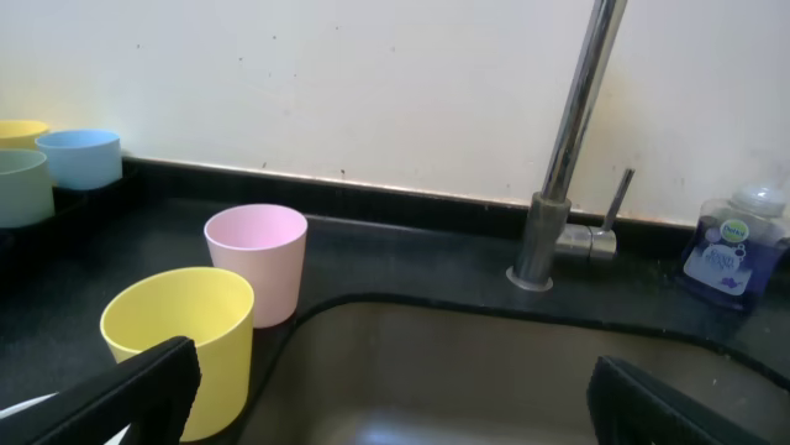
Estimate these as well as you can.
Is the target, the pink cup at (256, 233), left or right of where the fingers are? left
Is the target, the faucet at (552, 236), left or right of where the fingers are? right
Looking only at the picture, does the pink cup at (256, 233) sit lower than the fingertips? no
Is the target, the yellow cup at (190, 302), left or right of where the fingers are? left
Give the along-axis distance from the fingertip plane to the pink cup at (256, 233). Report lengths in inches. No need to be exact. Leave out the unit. 10
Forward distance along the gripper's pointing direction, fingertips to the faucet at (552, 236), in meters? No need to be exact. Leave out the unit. 0.29
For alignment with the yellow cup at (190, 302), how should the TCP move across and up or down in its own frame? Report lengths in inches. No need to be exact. left: 5 / down: 4
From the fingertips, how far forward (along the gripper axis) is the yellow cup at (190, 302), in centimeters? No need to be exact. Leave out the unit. 14
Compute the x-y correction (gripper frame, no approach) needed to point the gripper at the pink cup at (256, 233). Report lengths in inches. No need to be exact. left: 5 / down: 4
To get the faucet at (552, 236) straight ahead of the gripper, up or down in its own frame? down
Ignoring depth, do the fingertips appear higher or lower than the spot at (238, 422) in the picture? higher
